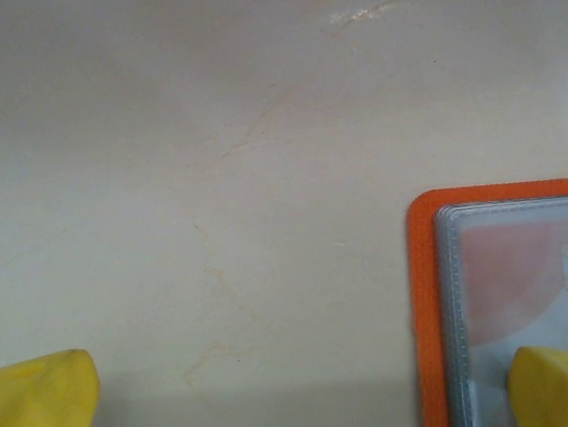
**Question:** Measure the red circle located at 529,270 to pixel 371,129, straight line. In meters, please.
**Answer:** 0.052 meters

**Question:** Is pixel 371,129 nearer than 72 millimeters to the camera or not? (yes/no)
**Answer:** No

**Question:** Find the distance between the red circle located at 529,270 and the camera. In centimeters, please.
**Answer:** 9.8 centimeters

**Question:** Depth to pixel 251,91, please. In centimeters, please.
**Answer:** 10.9 centimeters

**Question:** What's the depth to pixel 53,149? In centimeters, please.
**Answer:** 11.4 centimeters

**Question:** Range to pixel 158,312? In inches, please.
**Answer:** 4.3 inches

